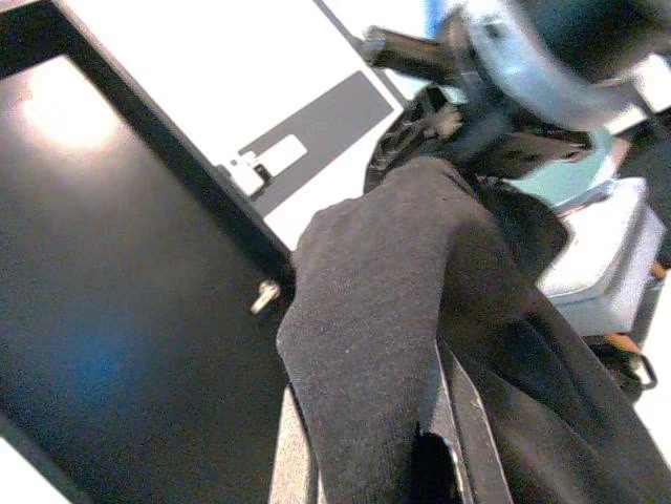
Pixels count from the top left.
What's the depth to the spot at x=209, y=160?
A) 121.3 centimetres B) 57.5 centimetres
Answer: A
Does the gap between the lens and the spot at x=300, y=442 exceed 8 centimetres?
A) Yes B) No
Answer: B
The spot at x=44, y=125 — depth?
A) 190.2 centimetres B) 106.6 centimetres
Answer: B
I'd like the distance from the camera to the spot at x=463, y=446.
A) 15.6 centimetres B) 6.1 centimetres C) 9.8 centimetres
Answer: B
